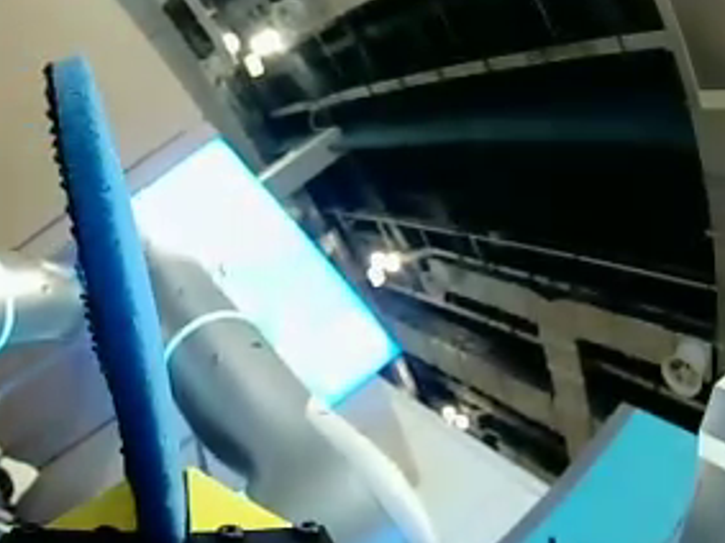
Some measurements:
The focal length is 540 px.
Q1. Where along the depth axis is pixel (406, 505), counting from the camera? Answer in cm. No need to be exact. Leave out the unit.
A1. 31

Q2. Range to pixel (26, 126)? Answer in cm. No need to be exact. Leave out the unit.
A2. 184

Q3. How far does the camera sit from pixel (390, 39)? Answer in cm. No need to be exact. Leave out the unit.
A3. 508

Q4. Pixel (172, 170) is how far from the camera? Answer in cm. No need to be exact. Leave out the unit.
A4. 188

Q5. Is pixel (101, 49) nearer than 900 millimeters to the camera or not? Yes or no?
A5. No

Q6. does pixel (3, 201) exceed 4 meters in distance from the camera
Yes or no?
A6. No

